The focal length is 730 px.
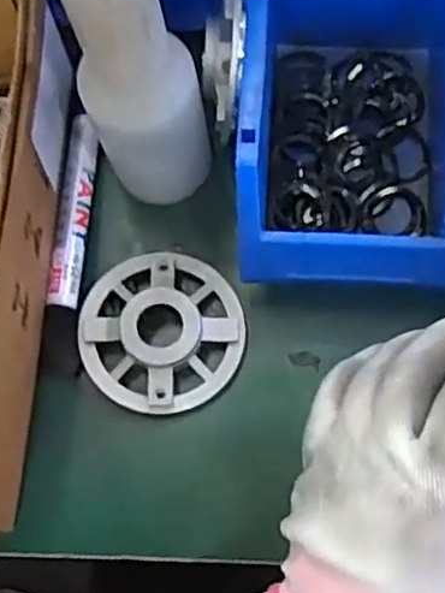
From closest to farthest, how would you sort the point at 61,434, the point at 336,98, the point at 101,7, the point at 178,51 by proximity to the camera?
the point at 101,7 < the point at 178,51 < the point at 61,434 < the point at 336,98

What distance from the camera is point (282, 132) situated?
397 millimetres

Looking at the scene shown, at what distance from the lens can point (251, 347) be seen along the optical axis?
364 mm

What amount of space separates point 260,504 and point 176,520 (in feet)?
0.133

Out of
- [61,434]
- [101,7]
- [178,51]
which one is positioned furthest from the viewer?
[61,434]

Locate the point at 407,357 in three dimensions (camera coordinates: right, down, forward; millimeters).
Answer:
(65, 22, 253)

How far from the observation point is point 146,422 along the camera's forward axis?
0.357 m

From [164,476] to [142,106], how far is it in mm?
168

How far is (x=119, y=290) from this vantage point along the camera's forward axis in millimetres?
372

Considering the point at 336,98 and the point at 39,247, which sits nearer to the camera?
the point at 39,247

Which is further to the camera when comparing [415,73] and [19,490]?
[415,73]

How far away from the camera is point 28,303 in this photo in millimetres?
339

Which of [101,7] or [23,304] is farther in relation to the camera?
[23,304]

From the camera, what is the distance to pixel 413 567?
0.225 meters

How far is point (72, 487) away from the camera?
1.156 ft

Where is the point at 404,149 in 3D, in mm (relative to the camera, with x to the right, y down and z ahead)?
(96, -77, 387)

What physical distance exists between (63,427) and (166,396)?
5.4 centimetres

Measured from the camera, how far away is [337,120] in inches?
15.50

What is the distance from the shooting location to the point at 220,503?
34.2cm

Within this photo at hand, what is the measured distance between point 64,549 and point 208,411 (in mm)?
93

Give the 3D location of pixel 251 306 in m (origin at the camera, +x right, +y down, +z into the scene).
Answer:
(0.015, 0.005, 0.377)

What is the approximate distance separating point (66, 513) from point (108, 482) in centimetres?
2.4

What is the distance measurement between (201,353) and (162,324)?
25 millimetres
